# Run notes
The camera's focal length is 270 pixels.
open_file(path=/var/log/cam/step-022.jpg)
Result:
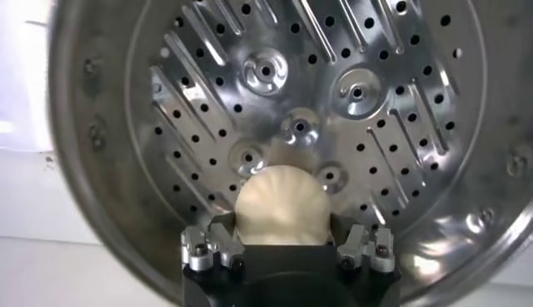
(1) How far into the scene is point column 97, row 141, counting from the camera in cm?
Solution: ~18.9 cm
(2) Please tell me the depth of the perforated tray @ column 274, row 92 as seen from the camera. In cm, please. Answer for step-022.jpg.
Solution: ~21.1 cm
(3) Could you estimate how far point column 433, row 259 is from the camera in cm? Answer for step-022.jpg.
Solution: ~20.6 cm
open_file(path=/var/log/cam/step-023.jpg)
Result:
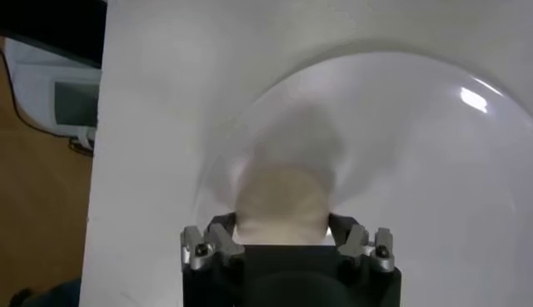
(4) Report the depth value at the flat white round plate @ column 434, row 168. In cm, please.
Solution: ~23.9 cm
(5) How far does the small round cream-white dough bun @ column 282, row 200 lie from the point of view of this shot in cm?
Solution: ~23.2 cm
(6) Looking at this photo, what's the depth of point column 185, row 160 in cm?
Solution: ~25.5 cm
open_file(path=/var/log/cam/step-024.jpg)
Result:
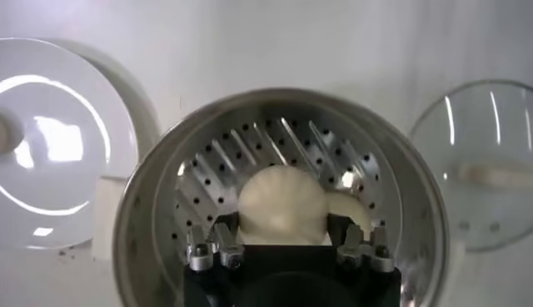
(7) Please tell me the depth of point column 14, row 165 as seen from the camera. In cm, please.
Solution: ~43.4 cm
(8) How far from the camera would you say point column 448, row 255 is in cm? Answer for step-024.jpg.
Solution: ~24.3 cm
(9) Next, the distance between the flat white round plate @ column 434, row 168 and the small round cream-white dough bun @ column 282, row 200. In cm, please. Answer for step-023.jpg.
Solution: ~13.8 cm
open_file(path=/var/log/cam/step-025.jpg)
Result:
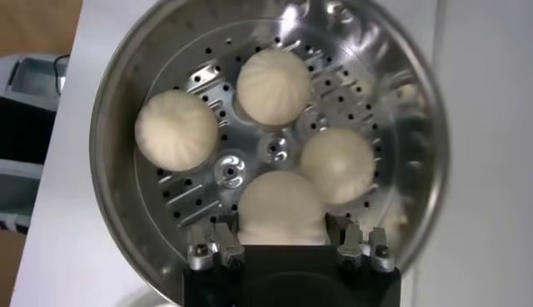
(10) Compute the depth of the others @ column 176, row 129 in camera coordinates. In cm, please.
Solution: ~23.7 cm
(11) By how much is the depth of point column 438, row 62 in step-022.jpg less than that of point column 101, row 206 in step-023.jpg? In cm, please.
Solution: 6.0 cm
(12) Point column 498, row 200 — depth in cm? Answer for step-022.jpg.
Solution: ~18.6 cm
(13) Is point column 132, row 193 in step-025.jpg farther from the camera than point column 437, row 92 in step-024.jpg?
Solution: no
